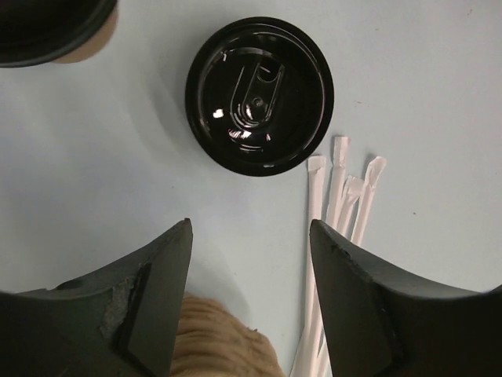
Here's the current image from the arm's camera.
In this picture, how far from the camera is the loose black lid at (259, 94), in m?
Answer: about 0.192 meters
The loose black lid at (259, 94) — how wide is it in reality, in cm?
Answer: about 8.9 centimeters
